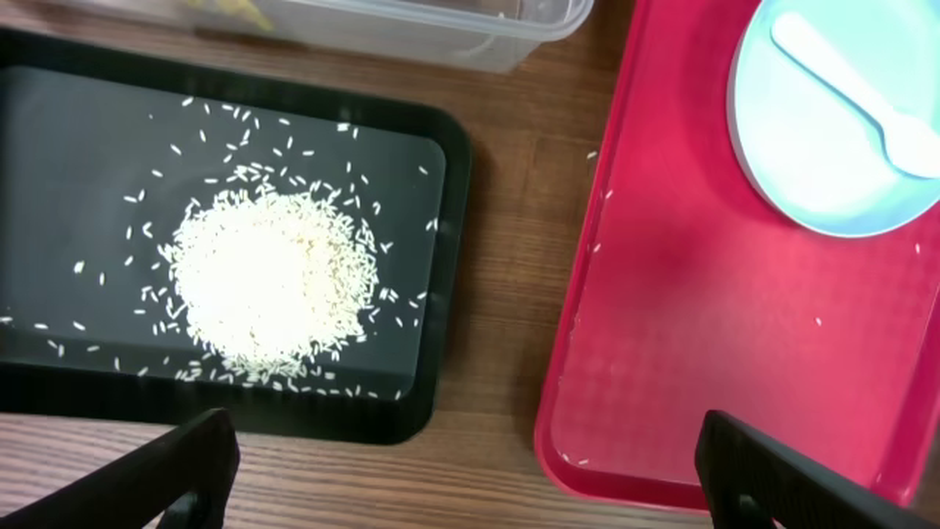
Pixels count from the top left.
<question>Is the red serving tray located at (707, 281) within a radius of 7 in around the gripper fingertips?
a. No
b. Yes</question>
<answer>a</answer>
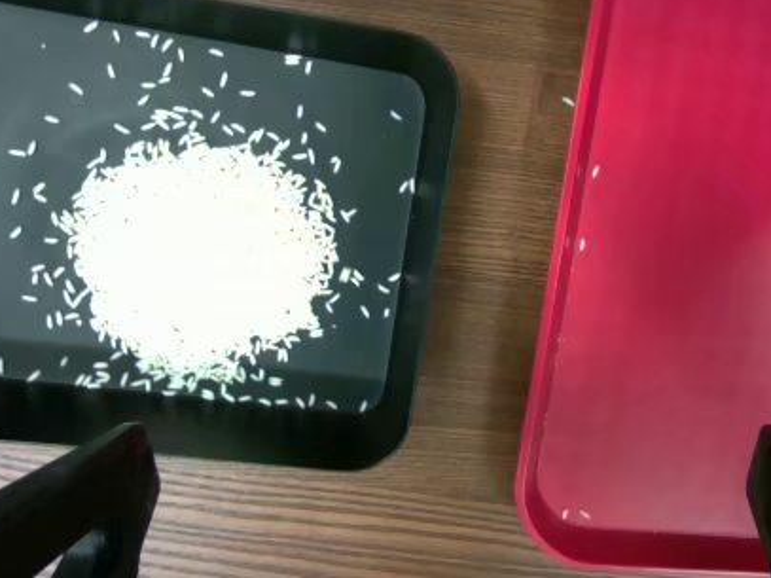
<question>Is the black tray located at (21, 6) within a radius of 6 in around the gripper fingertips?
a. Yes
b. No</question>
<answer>b</answer>
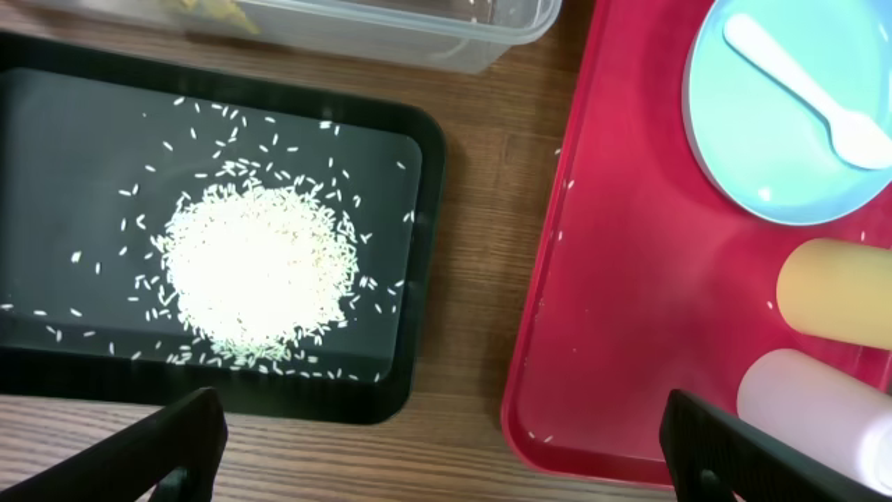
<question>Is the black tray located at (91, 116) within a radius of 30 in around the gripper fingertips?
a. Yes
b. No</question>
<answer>a</answer>
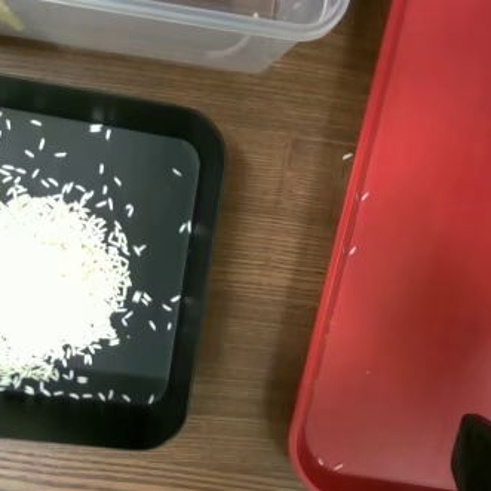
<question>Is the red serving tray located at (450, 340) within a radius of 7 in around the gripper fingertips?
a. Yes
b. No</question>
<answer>b</answer>
